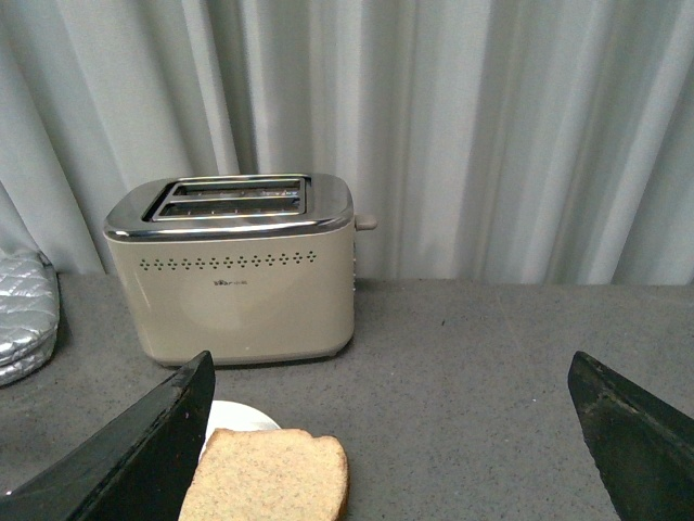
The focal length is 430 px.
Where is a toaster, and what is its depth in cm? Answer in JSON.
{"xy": [233, 272], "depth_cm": 42.6}
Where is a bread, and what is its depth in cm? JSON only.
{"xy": [272, 478], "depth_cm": 35.3}
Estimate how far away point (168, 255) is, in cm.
41.2
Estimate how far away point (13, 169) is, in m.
0.59
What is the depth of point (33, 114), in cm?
57.3
